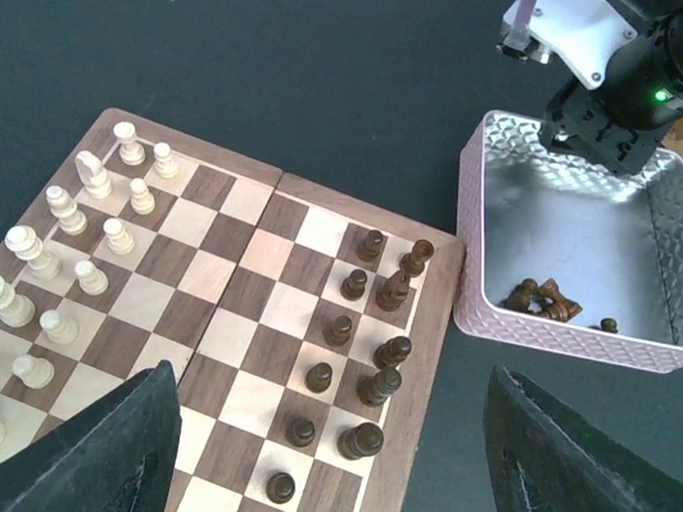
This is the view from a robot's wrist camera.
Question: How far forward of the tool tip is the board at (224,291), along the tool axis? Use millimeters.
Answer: Roughly 199 millimeters.

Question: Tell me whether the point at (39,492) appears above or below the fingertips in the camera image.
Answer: Below.

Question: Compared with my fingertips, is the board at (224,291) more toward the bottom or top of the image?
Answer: Top.

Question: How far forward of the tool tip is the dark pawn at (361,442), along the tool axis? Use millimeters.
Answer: Roughly 105 millimeters.

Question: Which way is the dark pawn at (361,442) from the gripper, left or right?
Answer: Right.

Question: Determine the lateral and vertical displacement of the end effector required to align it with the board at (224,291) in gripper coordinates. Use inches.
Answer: Left: 2.8 inches, then down: 4.2 inches.

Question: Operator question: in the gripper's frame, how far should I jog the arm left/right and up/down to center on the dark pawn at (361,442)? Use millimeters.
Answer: Right: 13 millimeters, then down: 132 millimeters.

